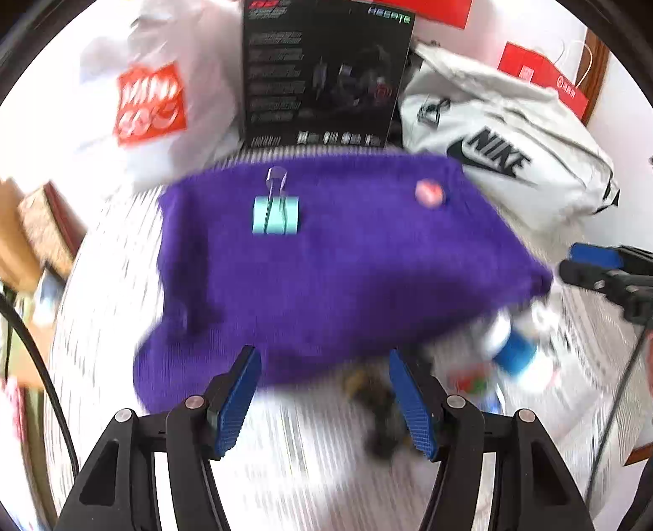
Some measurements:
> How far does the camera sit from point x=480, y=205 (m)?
About 0.26m.
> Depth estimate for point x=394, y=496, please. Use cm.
I'd estimate 11cm.
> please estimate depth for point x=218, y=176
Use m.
Estimated at 0.24m.
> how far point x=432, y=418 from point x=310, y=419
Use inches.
Close to 4in.
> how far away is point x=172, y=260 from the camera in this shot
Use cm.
Roughly 17cm.
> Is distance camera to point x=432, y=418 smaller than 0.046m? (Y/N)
N
